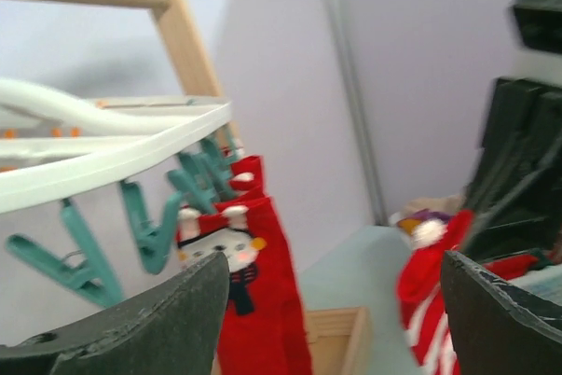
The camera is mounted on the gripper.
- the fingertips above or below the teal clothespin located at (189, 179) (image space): below
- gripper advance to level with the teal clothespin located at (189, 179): 11.6 cm
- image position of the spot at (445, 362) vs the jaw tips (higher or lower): lower
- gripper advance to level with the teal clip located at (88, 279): 1.9 cm
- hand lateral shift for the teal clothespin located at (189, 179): 10.3 cm to the left
